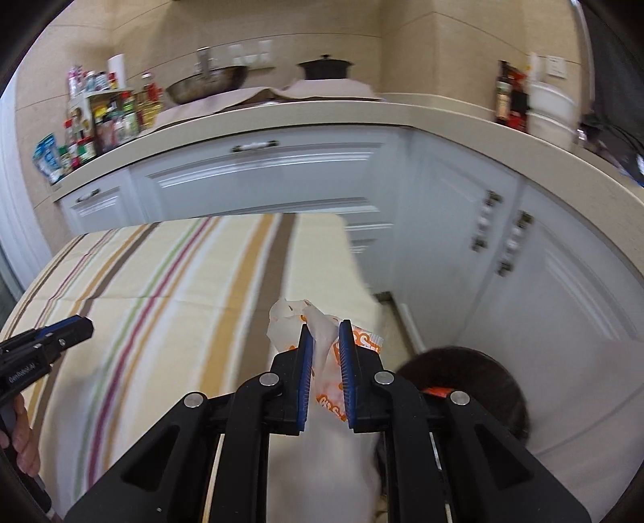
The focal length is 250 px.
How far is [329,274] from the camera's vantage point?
0.277m

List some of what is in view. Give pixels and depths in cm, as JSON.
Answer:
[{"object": "black pot", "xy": [326, 66], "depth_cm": 62.4}, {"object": "striped table", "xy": [169, 281], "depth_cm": 27.2}, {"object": "dark round bin", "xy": [475, 381], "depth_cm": 36.4}]

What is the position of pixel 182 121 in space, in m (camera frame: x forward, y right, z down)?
(0.495, -0.386, -0.404)

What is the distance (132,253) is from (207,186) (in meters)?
0.327

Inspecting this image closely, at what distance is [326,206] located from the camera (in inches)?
27.50

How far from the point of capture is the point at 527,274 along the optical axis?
0.291m

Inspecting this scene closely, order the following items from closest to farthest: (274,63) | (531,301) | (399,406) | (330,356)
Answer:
(399,406) < (330,356) < (531,301) < (274,63)

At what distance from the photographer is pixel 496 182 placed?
0.326 meters

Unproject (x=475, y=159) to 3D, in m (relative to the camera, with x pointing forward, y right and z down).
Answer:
(0.364, 0.280, -0.207)

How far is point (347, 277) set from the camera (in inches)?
10.72

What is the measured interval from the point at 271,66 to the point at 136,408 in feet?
3.968

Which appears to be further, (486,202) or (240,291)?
(486,202)

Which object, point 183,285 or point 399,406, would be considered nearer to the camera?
point 399,406

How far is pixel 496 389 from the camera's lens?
326 millimetres

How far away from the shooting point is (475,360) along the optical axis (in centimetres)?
36.6

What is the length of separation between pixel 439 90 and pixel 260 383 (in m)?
0.844

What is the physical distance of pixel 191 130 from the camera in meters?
0.475

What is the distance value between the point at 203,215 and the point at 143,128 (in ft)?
1.746
